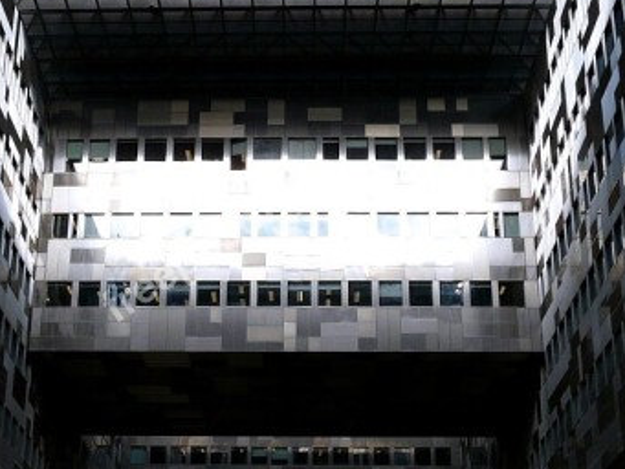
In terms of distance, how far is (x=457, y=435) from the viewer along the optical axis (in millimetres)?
61431

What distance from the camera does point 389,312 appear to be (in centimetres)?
5208

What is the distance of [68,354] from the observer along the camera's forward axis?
52102 mm

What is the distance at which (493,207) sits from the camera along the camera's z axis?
55.3 m

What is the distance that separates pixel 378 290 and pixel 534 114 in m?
11.1

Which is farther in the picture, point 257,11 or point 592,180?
point 257,11

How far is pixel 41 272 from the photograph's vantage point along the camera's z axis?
176 ft

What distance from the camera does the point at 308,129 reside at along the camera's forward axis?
2270 inches

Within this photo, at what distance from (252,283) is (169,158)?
7.92 meters

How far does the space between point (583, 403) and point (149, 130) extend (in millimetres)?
24693

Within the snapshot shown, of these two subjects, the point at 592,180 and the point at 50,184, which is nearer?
the point at 592,180

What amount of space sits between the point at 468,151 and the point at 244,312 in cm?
1364

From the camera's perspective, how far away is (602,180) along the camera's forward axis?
4265 centimetres

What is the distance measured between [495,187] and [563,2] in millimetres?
9396

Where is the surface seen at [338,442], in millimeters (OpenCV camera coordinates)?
(1375, 11168, 64116)

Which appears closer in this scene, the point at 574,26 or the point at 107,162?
the point at 574,26

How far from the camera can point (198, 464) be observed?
63.8 m

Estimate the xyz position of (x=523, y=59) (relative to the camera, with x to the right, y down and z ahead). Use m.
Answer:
(9.69, -8.03, 56.83)

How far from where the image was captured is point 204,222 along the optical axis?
2147 inches

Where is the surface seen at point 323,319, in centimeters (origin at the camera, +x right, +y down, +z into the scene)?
(46, 369, 5188)

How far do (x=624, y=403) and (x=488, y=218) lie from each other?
17474 mm
